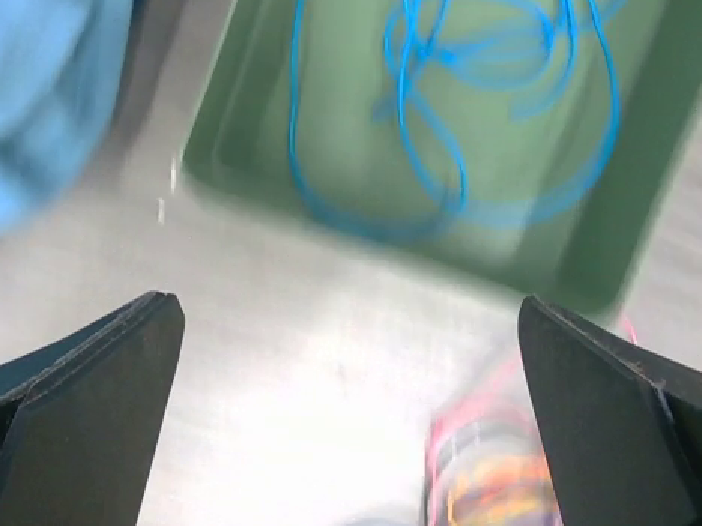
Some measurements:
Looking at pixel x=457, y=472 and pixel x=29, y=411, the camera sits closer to pixel x=29, y=411.
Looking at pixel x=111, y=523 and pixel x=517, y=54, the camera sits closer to pixel x=111, y=523.
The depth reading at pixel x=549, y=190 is 28.2 centimetres.
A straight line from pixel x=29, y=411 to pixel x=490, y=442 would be 26.3 centimetres long.
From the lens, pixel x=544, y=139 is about 27.7 centimetres away.
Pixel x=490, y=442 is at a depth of 30.7 centimetres.
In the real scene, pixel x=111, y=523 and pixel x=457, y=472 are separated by 23.0 centimetres, point to point.
